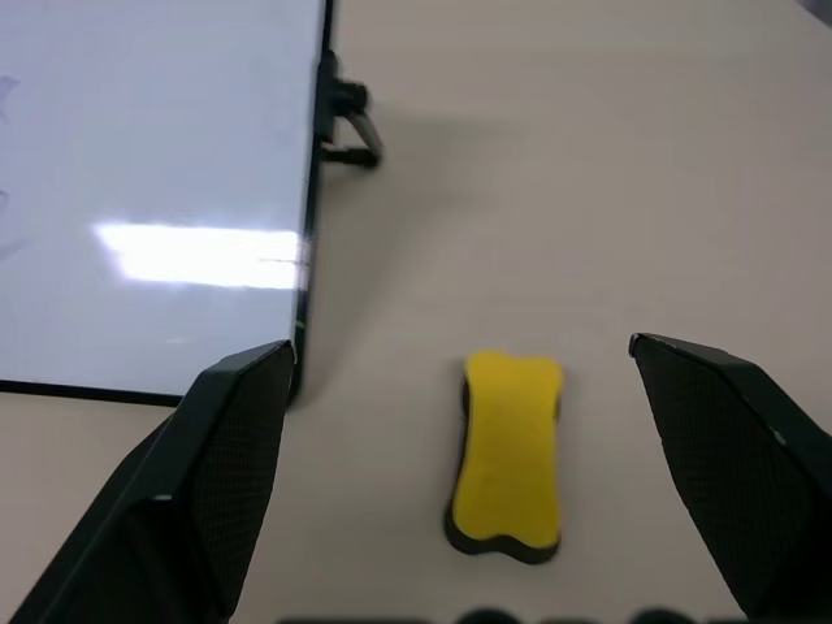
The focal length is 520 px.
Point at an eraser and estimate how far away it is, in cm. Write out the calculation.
Position in the image: (507, 450)
Opposite edges: (499, 553), (525, 357)
Size in pixels = sqrt((525 - 499)**2 + (553 - 357)**2) = 198 px
Actual size ~ 7.2 cm
Depth = focal length * actual size / size in pixels = 520 * 7.2 / 198 = 18.9 cm
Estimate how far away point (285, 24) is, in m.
0.212
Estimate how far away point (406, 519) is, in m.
0.176
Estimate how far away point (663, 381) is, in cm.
9.3
